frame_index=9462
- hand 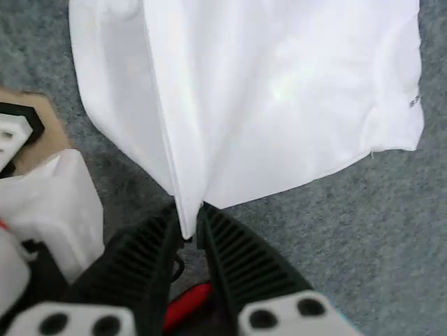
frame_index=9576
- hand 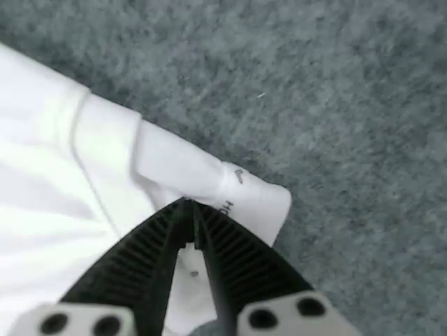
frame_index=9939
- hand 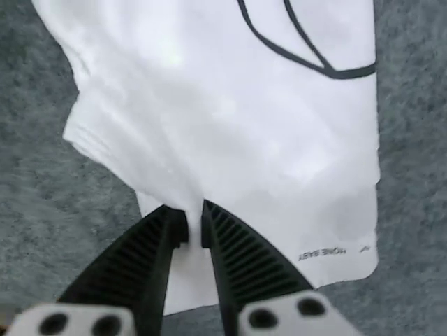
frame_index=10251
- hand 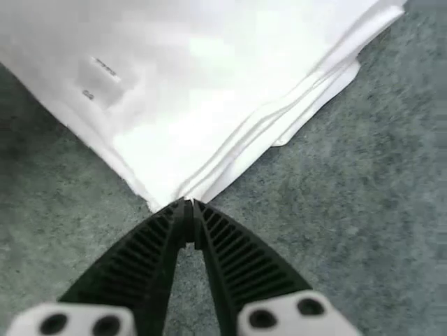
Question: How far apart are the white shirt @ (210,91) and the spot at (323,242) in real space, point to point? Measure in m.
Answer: About 0.116 metres

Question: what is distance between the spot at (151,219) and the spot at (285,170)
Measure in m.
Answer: About 0.097 metres

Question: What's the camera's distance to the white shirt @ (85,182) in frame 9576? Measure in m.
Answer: About 0.114 metres

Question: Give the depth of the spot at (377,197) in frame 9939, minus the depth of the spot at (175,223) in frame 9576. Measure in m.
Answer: 0.077 metres

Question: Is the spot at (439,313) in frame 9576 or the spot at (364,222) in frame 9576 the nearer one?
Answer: The spot at (364,222) in frame 9576

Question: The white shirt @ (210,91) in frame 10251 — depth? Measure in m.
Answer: About 0.172 metres

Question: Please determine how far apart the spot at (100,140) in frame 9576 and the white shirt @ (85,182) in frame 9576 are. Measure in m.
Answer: About 0.017 metres

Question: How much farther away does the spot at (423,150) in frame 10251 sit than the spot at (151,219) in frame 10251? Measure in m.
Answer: About 0.078 metres

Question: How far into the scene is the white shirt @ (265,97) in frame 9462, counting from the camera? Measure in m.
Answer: About 0.201 metres

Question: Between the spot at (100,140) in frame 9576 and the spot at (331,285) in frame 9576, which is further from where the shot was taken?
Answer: The spot at (331,285) in frame 9576

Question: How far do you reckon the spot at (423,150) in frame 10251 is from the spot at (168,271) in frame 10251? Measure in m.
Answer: About 0.172 metres

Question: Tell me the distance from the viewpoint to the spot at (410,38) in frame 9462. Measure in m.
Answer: About 0.230 metres

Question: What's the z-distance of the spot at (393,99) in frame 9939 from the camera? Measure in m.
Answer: About 0.165 metres

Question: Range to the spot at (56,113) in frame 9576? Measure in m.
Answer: About 0.104 metres

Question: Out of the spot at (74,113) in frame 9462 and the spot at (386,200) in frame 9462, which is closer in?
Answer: The spot at (74,113) in frame 9462

